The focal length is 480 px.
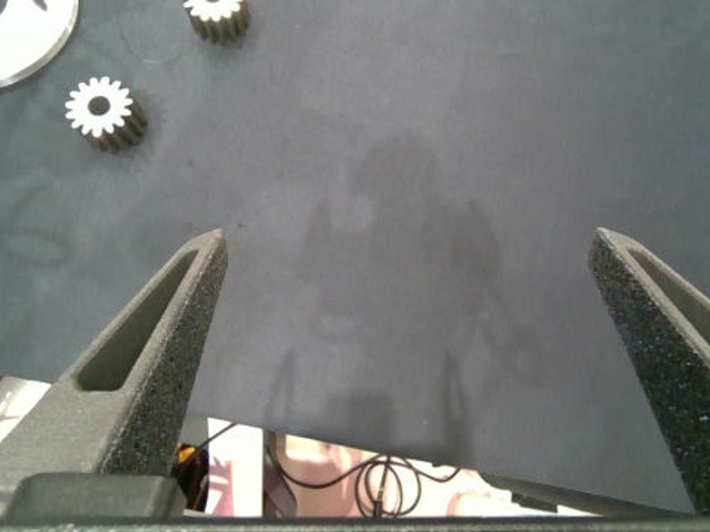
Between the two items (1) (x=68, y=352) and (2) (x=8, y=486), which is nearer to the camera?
(2) (x=8, y=486)

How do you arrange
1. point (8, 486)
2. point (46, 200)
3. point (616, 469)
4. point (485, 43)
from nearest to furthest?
point (8, 486), point (616, 469), point (46, 200), point (485, 43)

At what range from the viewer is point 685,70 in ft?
1.183

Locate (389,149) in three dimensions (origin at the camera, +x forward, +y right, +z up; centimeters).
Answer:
(33.8, 2.5, 8.2)

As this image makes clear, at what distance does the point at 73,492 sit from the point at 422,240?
28.0cm

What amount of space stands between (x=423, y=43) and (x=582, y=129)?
13.3 centimetres

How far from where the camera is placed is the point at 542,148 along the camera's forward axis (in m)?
0.343

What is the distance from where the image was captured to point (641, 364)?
0.333 ft

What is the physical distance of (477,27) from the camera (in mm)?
362

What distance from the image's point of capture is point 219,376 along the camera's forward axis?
30.1 centimetres

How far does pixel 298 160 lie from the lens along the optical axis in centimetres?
33.4

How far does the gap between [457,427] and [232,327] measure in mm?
155

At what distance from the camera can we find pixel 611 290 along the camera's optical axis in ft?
0.372

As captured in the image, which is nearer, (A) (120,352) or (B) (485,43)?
(A) (120,352)

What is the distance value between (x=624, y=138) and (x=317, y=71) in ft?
0.756

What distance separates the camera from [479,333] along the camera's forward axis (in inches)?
12.30

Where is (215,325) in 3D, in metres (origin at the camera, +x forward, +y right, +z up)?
(0.308, -0.089, -0.038)

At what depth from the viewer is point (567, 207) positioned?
333 mm

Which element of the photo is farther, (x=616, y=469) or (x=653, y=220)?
(x=653, y=220)

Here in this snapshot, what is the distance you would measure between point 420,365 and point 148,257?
0.624 ft

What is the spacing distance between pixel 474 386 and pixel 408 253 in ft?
0.314

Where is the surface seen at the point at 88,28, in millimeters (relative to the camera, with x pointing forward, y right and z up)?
(351, -194, 173)

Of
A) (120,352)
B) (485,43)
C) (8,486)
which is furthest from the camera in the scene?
(485,43)
